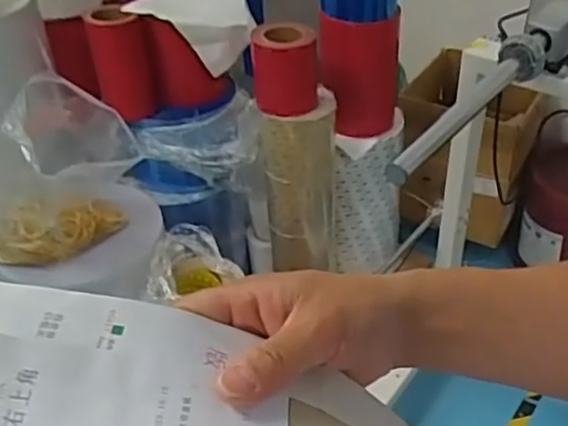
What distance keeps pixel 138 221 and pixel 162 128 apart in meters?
0.261

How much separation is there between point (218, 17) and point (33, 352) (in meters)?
1.217

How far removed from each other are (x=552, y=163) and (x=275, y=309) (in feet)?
5.656

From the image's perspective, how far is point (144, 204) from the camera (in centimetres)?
129.2

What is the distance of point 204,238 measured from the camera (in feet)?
4.061

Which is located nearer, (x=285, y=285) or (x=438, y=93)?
(x=285, y=285)

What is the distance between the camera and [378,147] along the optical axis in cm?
153.7

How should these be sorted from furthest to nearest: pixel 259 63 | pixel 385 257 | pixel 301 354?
1. pixel 385 257
2. pixel 259 63
3. pixel 301 354

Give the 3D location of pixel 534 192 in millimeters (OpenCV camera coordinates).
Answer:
(705, -57, 1818)

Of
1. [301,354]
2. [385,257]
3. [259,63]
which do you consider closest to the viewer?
[301,354]

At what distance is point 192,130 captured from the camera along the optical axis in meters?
1.473

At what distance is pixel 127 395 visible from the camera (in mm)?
294

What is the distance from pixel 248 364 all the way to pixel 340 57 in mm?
1184

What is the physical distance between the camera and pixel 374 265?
5.850 ft

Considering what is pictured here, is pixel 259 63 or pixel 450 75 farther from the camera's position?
pixel 450 75

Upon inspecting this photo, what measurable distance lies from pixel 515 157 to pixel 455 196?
0.328 metres

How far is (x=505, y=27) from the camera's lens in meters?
1.418

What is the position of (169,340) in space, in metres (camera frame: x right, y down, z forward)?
(-0.051, 0.060, 0.320)

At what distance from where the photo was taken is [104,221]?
4.061 feet

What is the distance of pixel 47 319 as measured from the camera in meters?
0.316

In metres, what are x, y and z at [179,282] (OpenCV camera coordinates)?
(-0.178, 0.127, 1.227)

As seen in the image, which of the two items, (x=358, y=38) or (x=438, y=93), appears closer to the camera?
(x=358, y=38)

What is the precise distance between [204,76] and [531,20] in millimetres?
694
